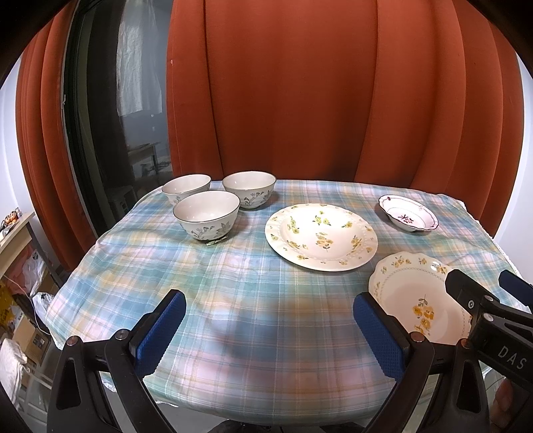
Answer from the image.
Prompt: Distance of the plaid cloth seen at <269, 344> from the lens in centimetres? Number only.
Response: 21.8

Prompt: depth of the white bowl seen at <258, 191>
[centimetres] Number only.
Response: 44.7

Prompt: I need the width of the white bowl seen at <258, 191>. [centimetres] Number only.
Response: 10.3

